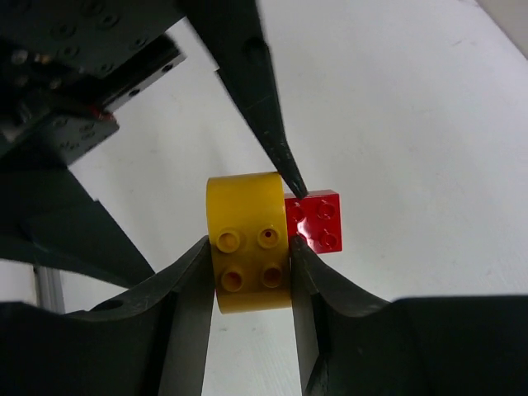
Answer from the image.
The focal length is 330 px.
Taking its longest dimension, the yellow lego at [246, 212] measures about 2.2 inches.
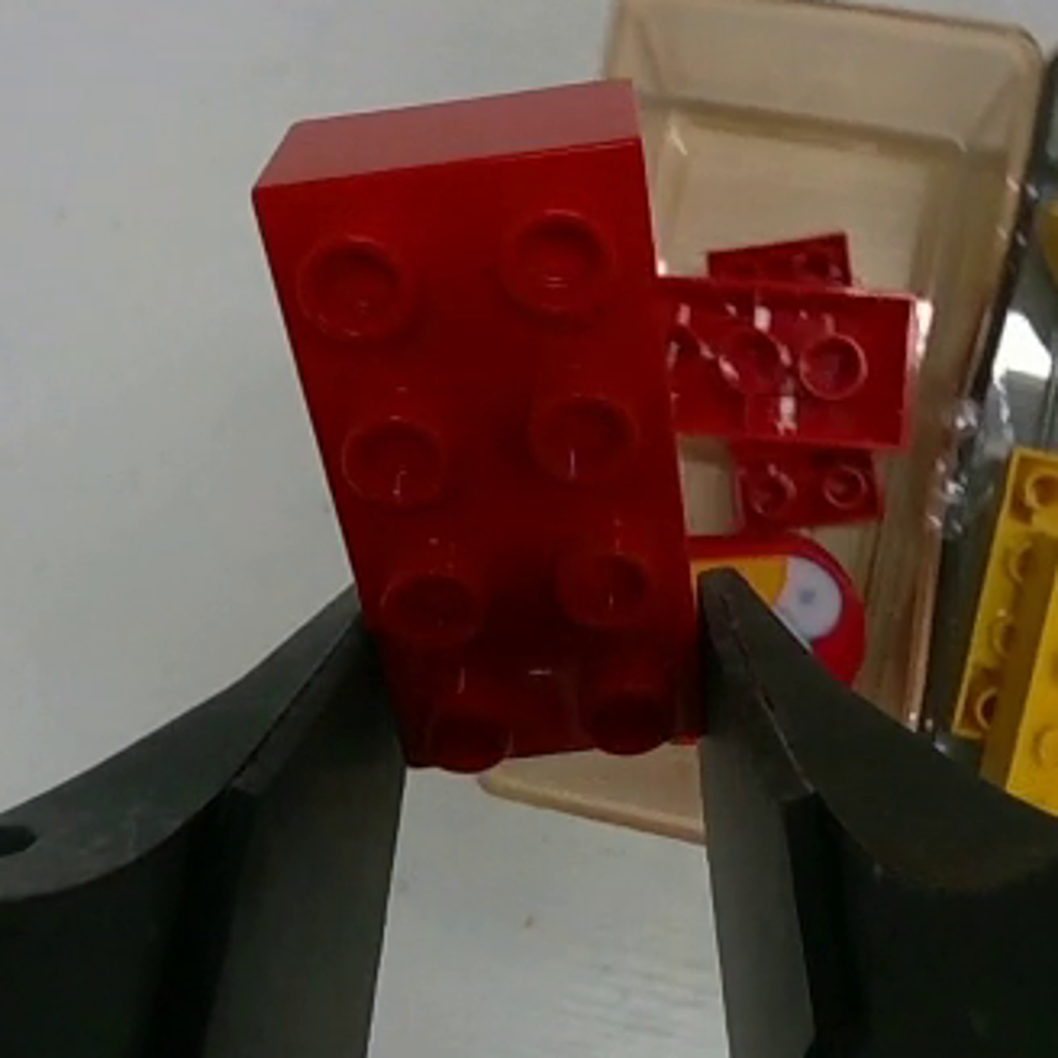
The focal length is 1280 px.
Taking its longest dimension, the red lego at [459, 246] measures about 2.5 inches.
